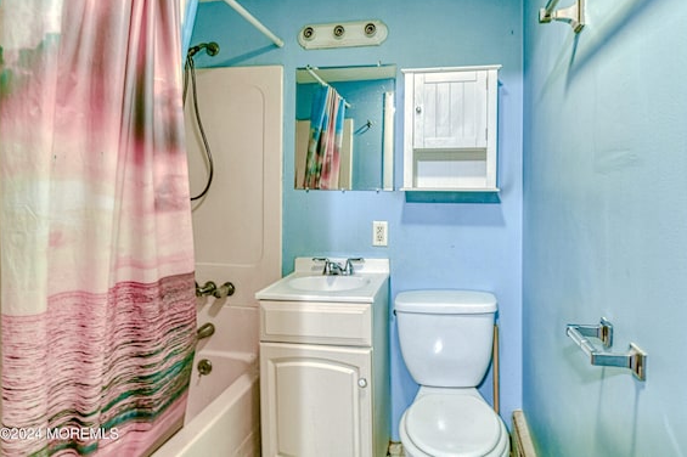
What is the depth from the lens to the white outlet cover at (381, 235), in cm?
182.1
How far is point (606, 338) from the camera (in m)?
0.646
